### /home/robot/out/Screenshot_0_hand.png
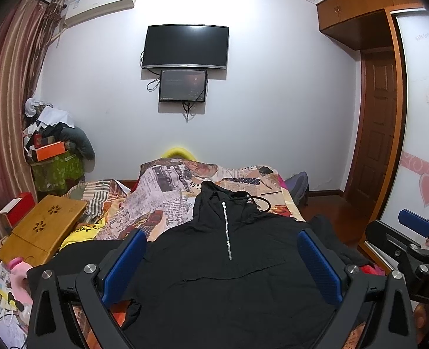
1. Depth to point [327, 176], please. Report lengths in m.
Approx. 1.94 meters.
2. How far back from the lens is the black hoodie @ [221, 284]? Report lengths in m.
Approx. 0.32 meters.
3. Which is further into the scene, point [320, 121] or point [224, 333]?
Point [320, 121].
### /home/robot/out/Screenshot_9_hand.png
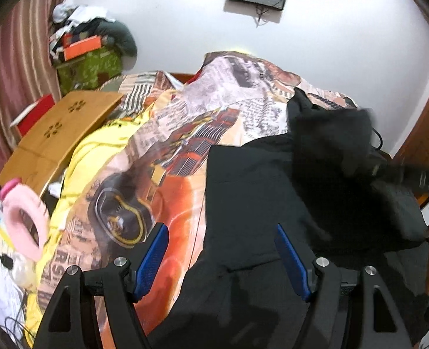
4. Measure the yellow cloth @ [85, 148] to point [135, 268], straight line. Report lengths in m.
Approx. 0.29 meters.
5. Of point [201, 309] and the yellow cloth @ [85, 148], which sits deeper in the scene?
The yellow cloth @ [85, 148].
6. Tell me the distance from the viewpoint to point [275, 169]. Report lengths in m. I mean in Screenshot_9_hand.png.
Approx. 0.30 meters.
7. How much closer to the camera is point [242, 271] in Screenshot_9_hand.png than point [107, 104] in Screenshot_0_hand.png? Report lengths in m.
1.17 meters.
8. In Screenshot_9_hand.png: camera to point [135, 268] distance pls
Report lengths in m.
Approx. 0.07 meters.
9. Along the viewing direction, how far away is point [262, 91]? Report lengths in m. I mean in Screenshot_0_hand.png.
Approx. 1.52 meters.
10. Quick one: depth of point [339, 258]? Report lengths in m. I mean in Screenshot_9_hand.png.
Approx. 0.17 meters.
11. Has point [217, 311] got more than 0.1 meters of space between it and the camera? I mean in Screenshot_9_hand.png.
Yep.
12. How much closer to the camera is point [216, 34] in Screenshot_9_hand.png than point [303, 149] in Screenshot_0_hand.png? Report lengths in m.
0.72 meters.
